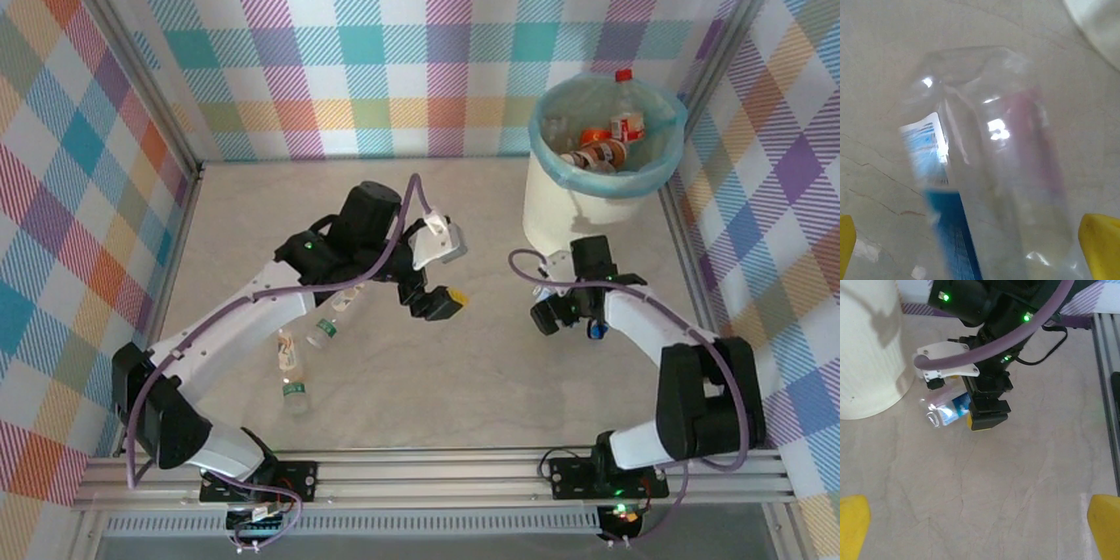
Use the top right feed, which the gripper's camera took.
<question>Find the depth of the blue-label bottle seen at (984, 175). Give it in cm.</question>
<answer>Somewhere near 13.6 cm.</answer>
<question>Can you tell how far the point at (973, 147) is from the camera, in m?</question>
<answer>0.135 m.</answer>
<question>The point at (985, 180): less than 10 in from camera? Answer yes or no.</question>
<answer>yes</answer>
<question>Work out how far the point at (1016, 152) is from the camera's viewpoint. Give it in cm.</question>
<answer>Approximately 14.0 cm.</answer>
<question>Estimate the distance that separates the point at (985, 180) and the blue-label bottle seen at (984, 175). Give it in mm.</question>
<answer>I'd say 3 mm.</answer>
